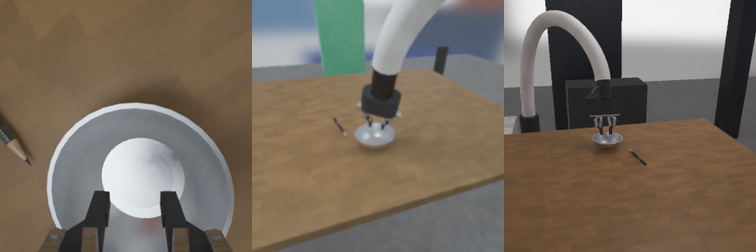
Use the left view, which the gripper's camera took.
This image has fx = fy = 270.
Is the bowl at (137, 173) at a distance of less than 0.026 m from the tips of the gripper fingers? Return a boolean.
False
